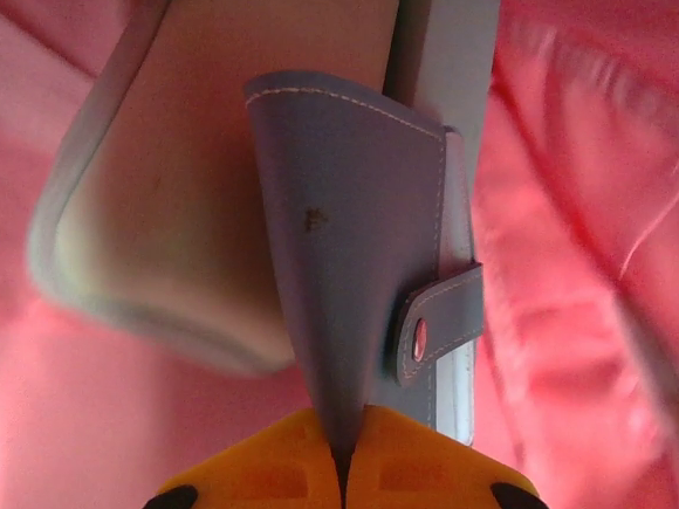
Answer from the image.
Relative to the camera, pixel x=385, y=296 sits at a depth of 9.2 cm.
From the lens, pixel x=404, y=142 is about 9.6 cm away.
Relative to the camera, the wallet seen at x=347, y=211 sits at a depth of 8.3 cm.
